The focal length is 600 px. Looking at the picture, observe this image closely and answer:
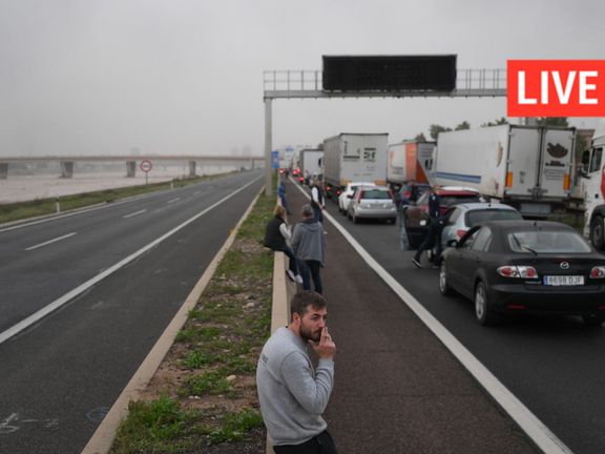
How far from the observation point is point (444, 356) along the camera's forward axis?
24.2 ft

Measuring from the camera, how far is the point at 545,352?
24.8 ft

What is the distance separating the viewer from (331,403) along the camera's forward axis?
585 cm

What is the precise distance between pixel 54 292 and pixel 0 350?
3.77 meters

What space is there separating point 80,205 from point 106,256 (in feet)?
82.3

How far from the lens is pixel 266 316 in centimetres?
883

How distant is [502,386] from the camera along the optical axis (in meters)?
6.30

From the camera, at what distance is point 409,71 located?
3476 cm

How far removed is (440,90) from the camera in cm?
3479

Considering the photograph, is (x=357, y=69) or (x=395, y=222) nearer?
(x=395, y=222)

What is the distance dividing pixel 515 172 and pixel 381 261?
392 inches

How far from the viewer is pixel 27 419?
5520mm

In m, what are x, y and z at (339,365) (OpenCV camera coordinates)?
(0.43, 1.60, 6.99)

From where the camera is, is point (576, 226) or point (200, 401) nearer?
point (200, 401)

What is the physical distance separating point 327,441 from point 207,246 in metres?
15.2

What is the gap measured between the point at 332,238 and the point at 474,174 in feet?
32.0

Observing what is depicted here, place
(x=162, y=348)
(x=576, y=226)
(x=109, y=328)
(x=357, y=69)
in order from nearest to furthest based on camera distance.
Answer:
(x=162, y=348) → (x=109, y=328) → (x=576, y=226) → (x=357, y=69)

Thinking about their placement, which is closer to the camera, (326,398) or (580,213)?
(326,398)

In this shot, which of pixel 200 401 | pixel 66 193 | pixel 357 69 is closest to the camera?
pixel 200 401

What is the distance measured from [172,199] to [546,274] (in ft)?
132

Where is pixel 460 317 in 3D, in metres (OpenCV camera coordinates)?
(2.45, 1.41, 9.39)

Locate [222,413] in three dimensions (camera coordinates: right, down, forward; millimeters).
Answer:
(-717, 1663, 5386)

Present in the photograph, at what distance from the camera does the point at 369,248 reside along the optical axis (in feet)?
58.1
